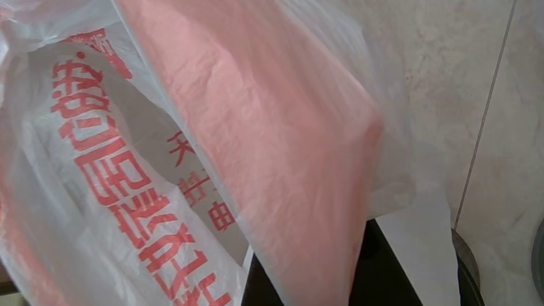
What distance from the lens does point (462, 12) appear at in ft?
1.89

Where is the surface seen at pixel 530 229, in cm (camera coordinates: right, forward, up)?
(34.8, 47.4, -10.3)

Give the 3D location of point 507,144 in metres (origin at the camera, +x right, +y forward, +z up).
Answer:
(0.332, 0.501, 0.012)

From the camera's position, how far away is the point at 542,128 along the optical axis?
0.48m

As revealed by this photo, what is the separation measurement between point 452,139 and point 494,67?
0.398ft

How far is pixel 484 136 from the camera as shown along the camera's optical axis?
51.8cm

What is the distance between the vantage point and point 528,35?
1.667 ft

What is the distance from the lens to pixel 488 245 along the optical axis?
500mm

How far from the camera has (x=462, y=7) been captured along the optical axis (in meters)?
0.58

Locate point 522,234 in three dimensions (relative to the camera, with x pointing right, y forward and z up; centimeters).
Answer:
(34.0, 47.9, -11.1)

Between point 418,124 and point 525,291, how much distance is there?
0.28m

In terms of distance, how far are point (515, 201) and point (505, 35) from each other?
0.24 m

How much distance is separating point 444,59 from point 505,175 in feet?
0.67

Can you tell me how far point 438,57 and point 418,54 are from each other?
0.107ft

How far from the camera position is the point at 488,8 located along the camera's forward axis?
0.56 metres

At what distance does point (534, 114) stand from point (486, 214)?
0.496ft

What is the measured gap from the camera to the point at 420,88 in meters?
0.59

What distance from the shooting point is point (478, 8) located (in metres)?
0.56
